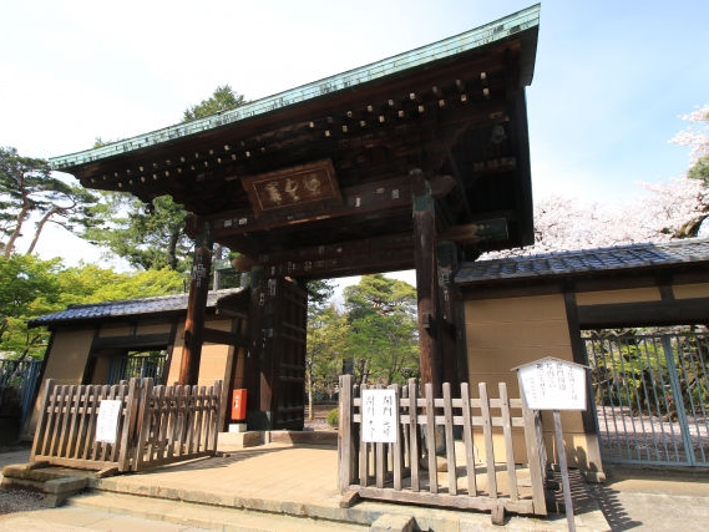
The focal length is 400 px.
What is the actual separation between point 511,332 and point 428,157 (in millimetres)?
3103

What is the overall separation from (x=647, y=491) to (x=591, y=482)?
0.66 m

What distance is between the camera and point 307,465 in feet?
18.6

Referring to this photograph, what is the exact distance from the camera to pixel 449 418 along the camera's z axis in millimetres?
3823

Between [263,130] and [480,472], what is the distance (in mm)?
5668

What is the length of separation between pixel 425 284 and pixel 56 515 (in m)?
4.89

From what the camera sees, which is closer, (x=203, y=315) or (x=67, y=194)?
(x=203, y=315)

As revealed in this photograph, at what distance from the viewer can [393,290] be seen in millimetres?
26576

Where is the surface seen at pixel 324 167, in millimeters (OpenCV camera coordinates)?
(-491, -1614, 6528)

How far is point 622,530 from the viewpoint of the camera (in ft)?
11.8

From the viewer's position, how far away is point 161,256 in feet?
71.5

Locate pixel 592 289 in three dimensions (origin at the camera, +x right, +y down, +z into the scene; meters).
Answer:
(3.73, 0.37, 6.28)

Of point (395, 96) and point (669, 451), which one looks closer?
point (395, 96)

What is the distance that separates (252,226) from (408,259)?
10.7 feet

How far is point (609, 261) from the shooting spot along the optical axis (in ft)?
20.4

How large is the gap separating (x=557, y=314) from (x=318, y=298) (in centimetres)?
1647

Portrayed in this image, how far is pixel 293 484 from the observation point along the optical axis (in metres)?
4.58

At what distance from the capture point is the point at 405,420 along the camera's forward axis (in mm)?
4001

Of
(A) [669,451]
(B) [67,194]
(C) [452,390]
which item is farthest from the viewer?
(B) [67,194]

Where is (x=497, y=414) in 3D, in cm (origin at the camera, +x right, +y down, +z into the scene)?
(224, 231, 625)

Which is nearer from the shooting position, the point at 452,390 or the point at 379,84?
the point at 379,84

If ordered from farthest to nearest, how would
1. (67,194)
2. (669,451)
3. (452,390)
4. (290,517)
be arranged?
(67,194)
(669,451)
(452,390)
(290,517)

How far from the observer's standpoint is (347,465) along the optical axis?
4.06 meters
